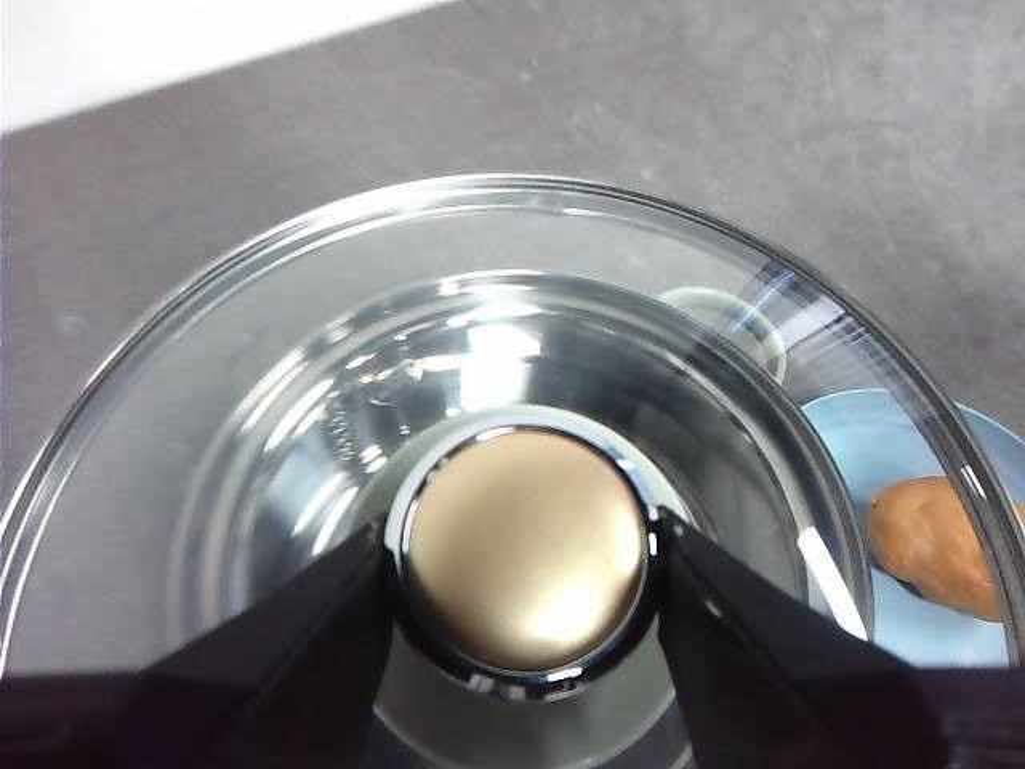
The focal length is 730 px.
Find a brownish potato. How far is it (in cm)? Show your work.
Position in the image: (923, 537)
Edges: (900, 483), (950, 606)
Size in the image = √((950 - 900)² + (606 - 483)²) = 133 px
Real size ≈ 6.6 cm
Depth = focal length × real size / size in the image = 730 × 6.6 / 133 = 36.2 cm
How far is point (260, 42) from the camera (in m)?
0.617
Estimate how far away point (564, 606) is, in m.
0.106
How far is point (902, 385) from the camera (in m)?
0.170
